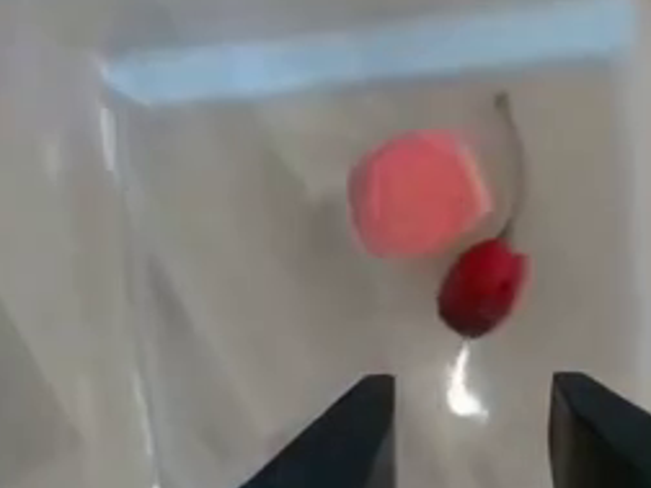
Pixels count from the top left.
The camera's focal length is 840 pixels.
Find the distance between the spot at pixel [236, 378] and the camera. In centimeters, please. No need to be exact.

It's about 20 cm away.

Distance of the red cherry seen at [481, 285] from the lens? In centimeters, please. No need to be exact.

It's 18 cm away.

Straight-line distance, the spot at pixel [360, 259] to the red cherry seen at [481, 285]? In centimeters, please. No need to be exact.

It's about 3 cm.

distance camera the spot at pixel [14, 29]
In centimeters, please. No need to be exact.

The camera is 20 cm from the spot at pixel [14, 29].

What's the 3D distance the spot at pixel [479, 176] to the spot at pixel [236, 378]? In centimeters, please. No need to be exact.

Estimated: 8 cm.

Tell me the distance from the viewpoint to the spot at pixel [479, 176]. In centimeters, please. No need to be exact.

That's 19 cm.

